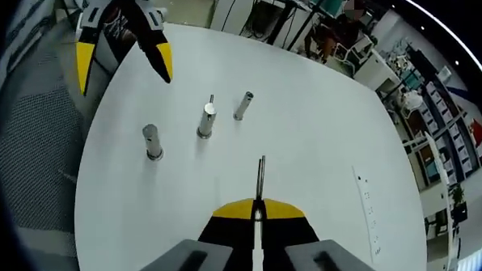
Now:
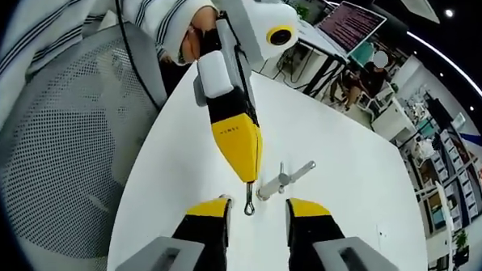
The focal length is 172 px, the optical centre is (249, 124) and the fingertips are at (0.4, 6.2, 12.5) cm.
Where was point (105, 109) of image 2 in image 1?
[67, 85]
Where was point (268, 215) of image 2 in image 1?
[211, 152]
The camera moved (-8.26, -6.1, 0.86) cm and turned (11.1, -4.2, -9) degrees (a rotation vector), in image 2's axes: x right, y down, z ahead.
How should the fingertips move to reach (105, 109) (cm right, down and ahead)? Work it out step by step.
In image 1: (67, 85)
Lens distortion: too large to triangulate
Depth by eye ≈ 18.0 cm
Right of the camera ≈ -20.6 cm
Down from the camera ≈ -2.2 cm
From the fingertips = (right, down, depth) - fingertips = (-20.6, -2.2, 18.0) - (0.4, 6.2, 12.5) = (-21.0, -8.4, 5.5) cm
Would the fingertips close on that exact spot? no
